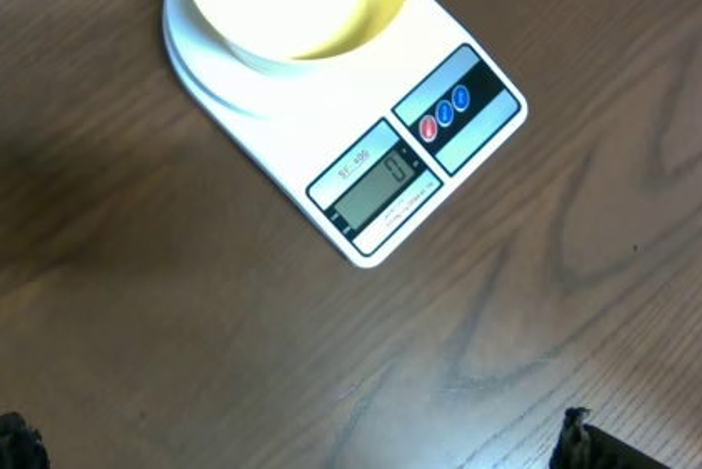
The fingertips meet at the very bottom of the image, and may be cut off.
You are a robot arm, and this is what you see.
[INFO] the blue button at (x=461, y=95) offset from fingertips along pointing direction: 27.4 centimeters
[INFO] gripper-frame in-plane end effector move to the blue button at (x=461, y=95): right 9.8 centimeters; up 1.7 centimeters
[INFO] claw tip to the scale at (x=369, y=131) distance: 25.8 centimeters
